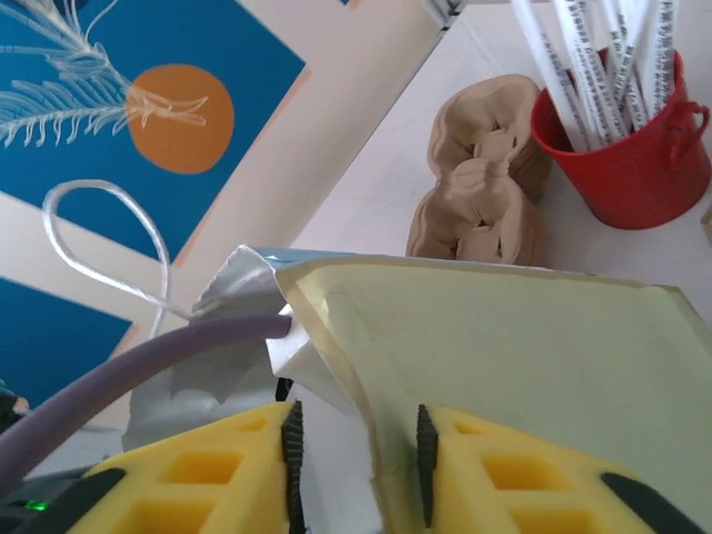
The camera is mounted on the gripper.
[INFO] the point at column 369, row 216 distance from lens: 631 mm
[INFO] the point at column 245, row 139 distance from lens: 719 mm
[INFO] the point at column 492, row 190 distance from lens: 378 mm
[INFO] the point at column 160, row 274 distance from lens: 755 mm
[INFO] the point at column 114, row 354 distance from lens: 784 mm
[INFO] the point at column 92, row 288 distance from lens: 715 mm
